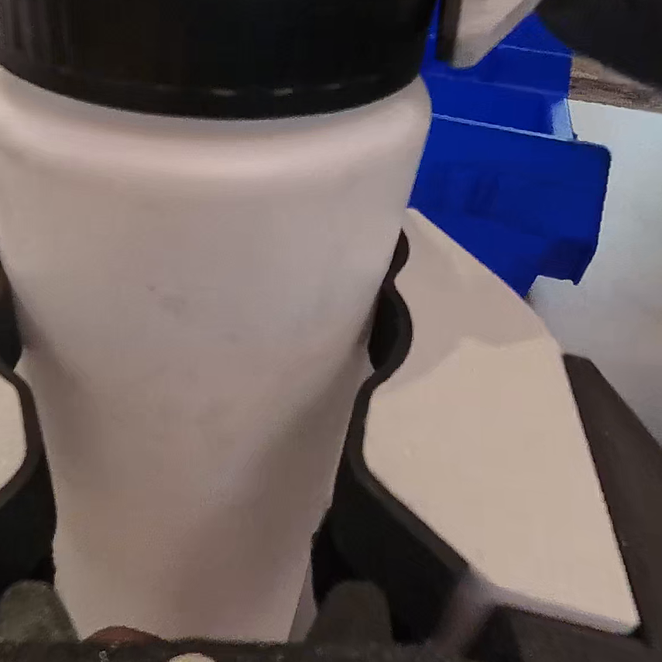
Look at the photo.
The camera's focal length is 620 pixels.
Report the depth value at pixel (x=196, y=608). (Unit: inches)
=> 5.2
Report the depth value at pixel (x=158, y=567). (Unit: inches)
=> 4.8
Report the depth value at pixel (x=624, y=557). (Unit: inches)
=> 2.9
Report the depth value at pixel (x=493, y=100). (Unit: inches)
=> 18.6
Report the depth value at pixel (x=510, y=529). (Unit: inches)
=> 2.9
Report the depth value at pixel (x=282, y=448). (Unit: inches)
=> 4.3
